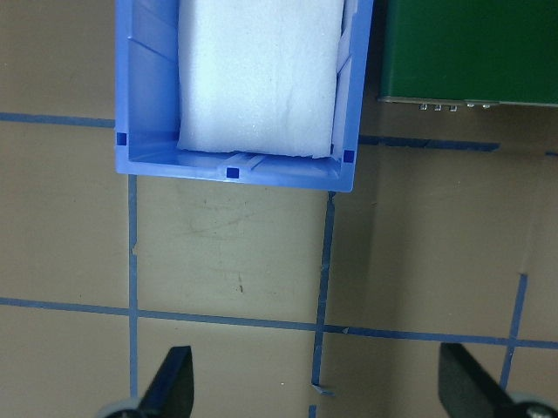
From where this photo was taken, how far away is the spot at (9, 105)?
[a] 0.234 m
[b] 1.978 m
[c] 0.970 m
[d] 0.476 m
[d]
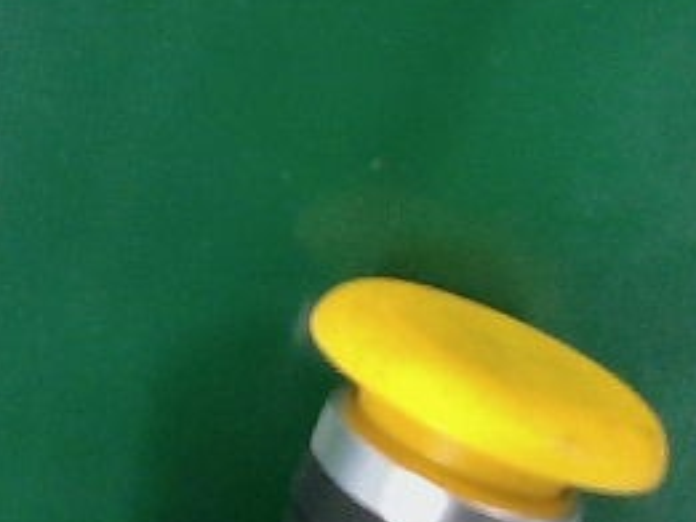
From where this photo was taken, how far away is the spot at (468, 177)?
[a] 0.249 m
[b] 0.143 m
[b]
